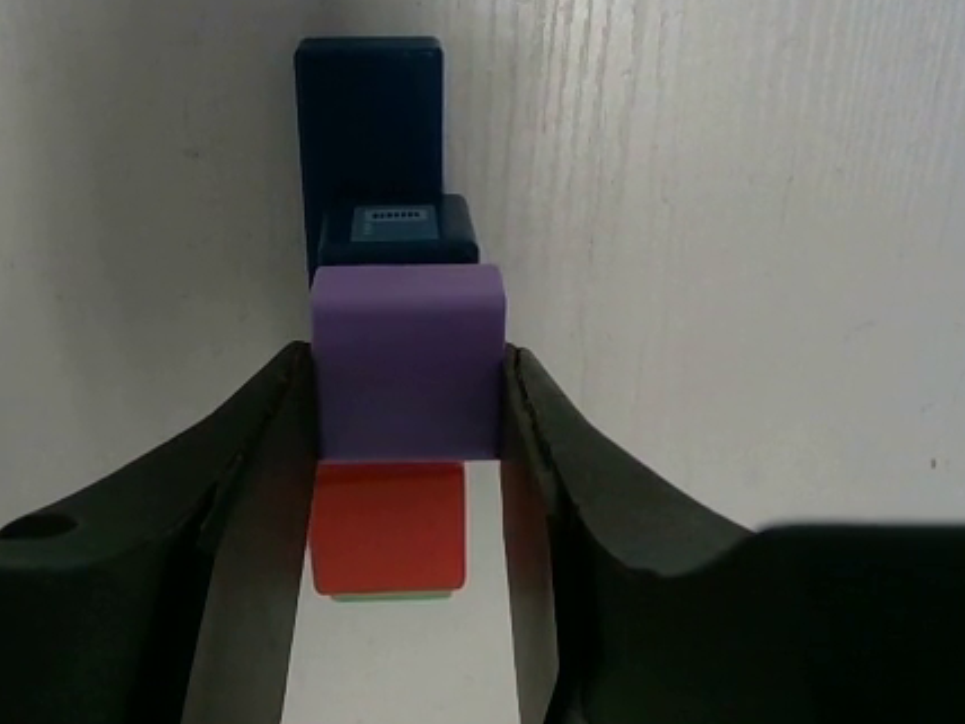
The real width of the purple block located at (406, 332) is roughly 29 mm.
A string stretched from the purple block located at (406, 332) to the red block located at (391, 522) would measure 48 mm.
